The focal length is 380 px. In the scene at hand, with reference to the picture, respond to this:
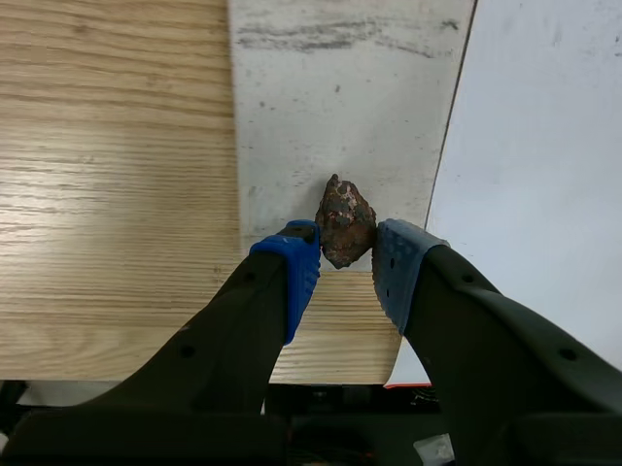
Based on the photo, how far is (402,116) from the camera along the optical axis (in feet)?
0.349

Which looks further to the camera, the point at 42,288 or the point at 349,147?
the point at 42,288

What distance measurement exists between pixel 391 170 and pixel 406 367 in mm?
109

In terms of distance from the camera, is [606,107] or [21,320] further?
[21,320]

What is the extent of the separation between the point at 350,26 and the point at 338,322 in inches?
4.53

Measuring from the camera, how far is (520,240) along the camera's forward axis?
145 millimetres

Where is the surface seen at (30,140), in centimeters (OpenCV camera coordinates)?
(-8.7, -3.1, 11.6)

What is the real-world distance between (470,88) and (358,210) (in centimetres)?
4.9

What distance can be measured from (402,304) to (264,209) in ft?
0.174

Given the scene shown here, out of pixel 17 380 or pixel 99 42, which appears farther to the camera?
pixel 17 380

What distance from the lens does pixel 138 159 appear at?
0.121 m

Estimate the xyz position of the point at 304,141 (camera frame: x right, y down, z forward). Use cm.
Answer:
(-0.3, -2.8, 10.8)

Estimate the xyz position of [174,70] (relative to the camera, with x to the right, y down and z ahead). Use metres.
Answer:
(-0.040, -0.049, 0.108)

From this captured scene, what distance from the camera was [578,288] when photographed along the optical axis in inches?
6.30

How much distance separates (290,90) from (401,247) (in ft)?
0.186

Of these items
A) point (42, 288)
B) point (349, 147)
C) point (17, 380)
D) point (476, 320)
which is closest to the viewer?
point (476, 320)

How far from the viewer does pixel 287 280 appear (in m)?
0.112

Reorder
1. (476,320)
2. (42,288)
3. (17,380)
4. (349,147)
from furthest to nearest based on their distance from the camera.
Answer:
(17,380) → (42,288) → (349,147) → (476,320)

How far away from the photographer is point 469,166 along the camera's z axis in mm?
127

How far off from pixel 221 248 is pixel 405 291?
67 mm

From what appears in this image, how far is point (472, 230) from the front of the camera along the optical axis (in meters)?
0.141

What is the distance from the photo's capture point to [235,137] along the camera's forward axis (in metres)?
0.108

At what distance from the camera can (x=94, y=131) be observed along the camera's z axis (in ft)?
0.381
